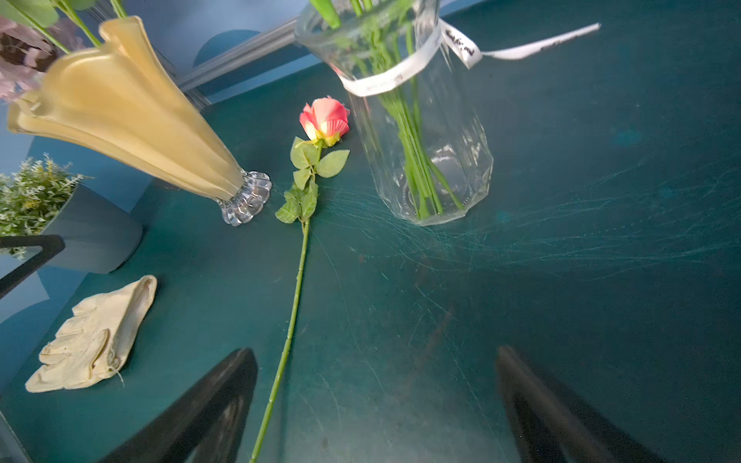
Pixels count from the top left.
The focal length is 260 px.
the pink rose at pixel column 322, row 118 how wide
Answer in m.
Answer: Just about 0.065 m.
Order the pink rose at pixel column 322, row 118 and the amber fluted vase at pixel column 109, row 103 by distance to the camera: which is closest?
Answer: The amber fluted vase.
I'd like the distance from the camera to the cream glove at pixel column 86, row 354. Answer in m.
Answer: Maybe 0.385 m.
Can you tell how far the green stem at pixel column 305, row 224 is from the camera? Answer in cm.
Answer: I'd estimate 33.0 cm.
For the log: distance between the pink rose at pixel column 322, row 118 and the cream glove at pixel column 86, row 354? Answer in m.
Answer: I'd say 0.478 m.
